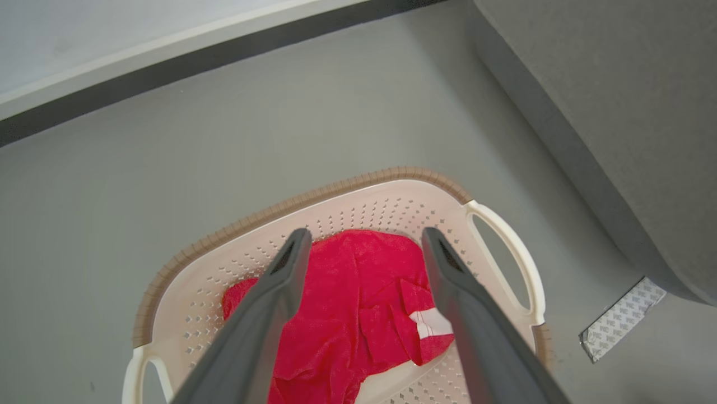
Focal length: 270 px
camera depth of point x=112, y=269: 0.337 m.
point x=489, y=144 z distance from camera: 0.453 m.
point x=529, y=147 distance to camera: 0.454 m.
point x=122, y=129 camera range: 0.395 m.
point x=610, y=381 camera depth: 0.348 m.
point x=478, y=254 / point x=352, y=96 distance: 0.331 m.
